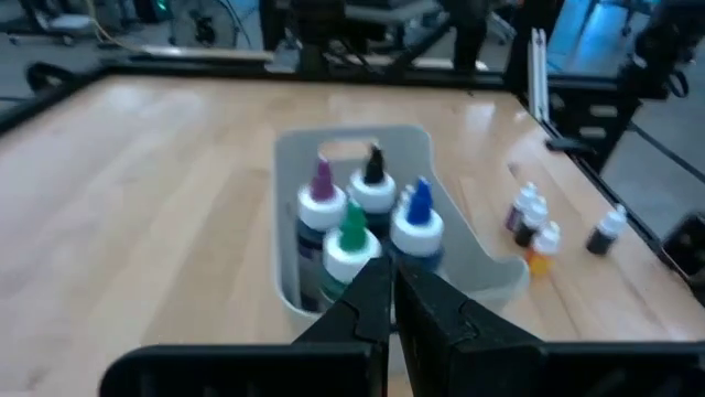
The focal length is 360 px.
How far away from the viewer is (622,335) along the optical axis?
274 mm

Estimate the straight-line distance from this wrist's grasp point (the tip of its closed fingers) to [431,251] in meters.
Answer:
0.098

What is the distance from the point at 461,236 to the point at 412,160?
9.1cm

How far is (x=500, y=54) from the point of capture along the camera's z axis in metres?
0.702

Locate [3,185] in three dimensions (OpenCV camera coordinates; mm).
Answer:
(-376, -18, 378)

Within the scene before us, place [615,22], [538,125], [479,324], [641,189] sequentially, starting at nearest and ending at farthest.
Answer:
[479,324] → [538,125] → [641,189] → [615,22]

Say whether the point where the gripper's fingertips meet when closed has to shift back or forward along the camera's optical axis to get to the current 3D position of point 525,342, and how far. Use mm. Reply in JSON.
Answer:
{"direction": "back", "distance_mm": 53}

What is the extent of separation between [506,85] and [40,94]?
30.55 inches

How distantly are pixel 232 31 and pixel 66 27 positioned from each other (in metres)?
1.994

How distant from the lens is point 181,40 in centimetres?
315.2

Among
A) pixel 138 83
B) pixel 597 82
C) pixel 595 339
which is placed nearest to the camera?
pixel 595 339

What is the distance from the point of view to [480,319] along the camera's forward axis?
6.6 centimetres

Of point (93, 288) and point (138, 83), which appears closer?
point (93, 288)

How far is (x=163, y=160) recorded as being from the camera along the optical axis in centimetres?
43.2

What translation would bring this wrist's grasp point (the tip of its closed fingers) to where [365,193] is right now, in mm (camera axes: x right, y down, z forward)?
(-4, -25, 123)

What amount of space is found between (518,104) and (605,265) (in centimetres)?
38.9

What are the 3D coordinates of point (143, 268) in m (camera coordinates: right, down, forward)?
(-0.178, 0.055, 0.298)

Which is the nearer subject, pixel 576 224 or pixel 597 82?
pixel 576 224

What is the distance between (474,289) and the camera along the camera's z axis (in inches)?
9.82

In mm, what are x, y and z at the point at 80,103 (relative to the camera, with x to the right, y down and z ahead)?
(-427, -155, 548)

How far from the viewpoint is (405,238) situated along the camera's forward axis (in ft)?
0.648

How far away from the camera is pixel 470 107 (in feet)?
2.010

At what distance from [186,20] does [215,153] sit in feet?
10.957

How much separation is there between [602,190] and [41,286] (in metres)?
0.572

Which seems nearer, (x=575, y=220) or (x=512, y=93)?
(x=575, y=220)

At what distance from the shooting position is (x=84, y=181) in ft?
1.279

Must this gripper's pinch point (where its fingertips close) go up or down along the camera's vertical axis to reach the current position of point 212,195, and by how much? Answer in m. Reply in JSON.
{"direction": "up", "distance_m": 0.027}
